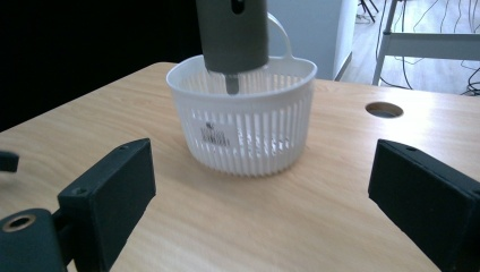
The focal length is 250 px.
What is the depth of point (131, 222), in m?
0.078
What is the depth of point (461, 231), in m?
0.062
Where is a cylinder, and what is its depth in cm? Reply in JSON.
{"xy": [233, 31], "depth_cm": 19.2}
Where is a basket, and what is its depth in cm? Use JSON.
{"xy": [249, 119], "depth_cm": 22.5}
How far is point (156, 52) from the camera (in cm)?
141.7
